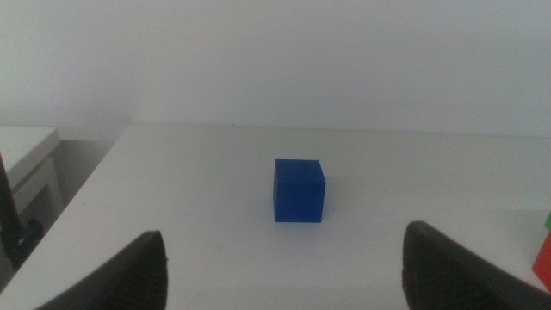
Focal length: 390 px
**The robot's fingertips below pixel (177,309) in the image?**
No

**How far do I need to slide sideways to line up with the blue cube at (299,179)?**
Right: 2.0 cm

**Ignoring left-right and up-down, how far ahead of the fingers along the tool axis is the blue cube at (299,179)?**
25.7 cm

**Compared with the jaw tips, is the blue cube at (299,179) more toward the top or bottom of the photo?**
Top

